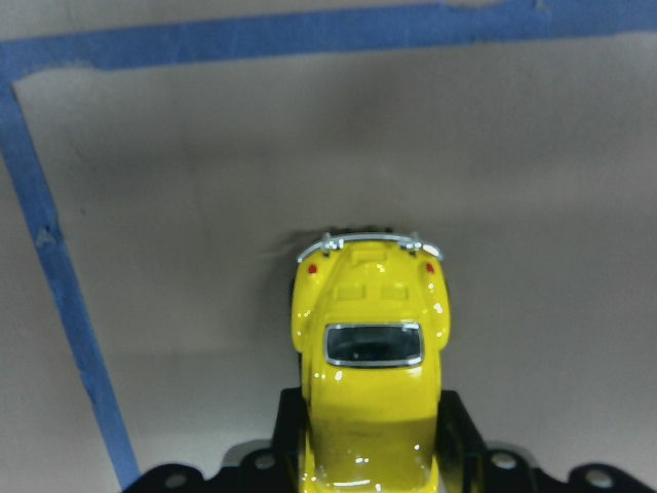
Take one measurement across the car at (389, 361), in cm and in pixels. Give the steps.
Actual span: about 3.9 cm
Edge pixels: (301, 362), (440, 361)
Span in pixels = sqrt((440 - 301)^2 + (362 - 361)^2) = 139 px
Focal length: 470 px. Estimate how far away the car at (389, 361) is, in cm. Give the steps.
Depth = focal length * actual span / span in pixels = 470 * 3.9 / 139 = 13.2 cm
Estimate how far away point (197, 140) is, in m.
0.135
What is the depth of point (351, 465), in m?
0.129
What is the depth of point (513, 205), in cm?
14.3
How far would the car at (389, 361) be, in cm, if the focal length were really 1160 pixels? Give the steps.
Depth = focal length * actual span / span in pixels = 1160 * 3.9 / 139 = 32.5 cm
